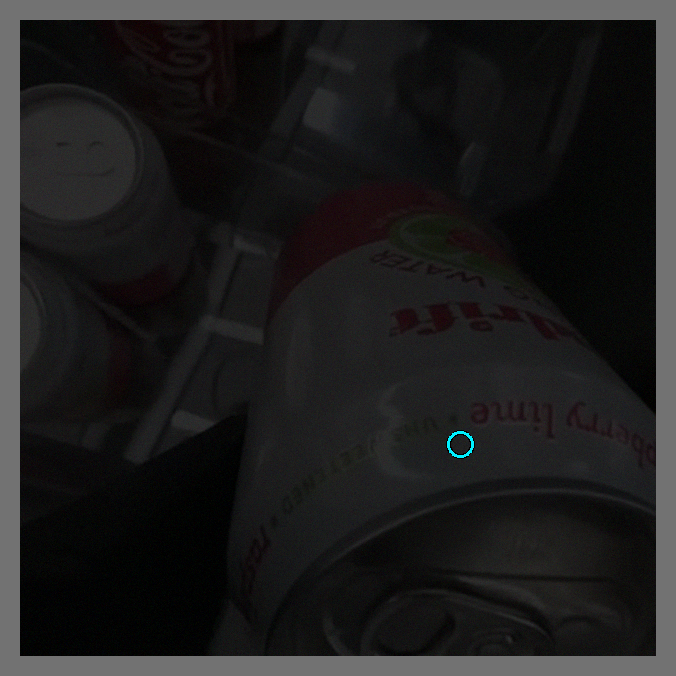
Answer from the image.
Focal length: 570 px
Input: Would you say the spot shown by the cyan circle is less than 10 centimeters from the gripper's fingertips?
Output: Yes.
